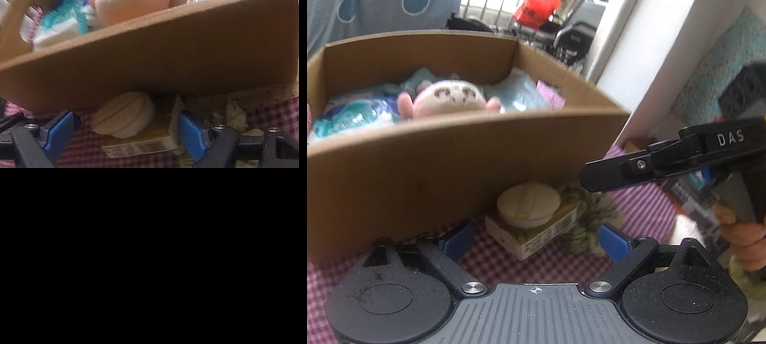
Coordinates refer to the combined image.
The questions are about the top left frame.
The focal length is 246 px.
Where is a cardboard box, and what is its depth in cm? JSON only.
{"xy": [160, 61], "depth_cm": 18.4}
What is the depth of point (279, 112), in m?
0.18
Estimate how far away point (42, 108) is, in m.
0.33
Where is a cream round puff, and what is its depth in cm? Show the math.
Position in the image: (124, 117)
Edges: (97, 133), (151, 99)
Span in pixels = sqrt((151 - 97)**2 + (133 - 99)**2) = 64 px
True span ~ 5.5 cm
Depth = focal length * true span / span in pixels = 246 * 5.5 / 64 = 21.1 cm
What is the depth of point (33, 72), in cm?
22.8
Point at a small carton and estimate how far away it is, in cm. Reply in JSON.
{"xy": [147, 141], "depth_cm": 18.8}
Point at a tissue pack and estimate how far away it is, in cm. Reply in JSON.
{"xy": [59, 26], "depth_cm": 35.2}
